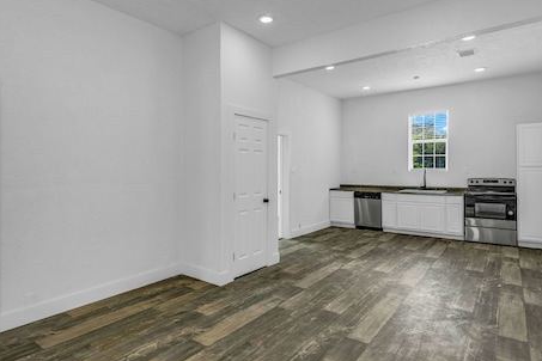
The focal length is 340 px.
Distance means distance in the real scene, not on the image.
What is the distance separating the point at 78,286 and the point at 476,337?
11.9ft

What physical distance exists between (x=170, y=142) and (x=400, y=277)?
334 centimetres

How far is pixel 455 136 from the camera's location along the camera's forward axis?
7.08 meters

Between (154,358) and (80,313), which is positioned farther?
(80,313)

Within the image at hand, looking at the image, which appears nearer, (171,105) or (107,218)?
(107,218)

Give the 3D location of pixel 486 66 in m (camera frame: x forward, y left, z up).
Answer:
(5.73, -3.61, 1.92)

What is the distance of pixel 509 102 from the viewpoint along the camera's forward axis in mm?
6498

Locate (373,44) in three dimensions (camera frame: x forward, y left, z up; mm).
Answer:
(3956, -1199, 1589)

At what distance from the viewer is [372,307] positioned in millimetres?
3330

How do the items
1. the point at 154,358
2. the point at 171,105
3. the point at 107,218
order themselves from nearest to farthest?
the point at 154,358
the point at 107,218
the point at 171,105

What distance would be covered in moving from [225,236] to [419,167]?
529 centimetres

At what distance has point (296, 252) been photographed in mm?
5526

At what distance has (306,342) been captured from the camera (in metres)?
2.67

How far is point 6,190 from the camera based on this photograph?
9.26ft

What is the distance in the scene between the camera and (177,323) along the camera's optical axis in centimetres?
297

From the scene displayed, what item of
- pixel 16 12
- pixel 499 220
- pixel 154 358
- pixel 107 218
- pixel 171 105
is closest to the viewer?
pixel 154 358

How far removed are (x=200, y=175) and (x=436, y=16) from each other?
10.3ft

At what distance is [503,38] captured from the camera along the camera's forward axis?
452cm

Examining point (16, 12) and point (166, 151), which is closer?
point (16, 12)

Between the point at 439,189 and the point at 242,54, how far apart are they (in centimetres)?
520

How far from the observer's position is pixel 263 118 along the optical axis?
4610 millimetres

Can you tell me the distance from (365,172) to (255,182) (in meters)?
4.44

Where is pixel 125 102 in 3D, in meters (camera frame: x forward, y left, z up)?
(3.71, 1.63, 0.88)
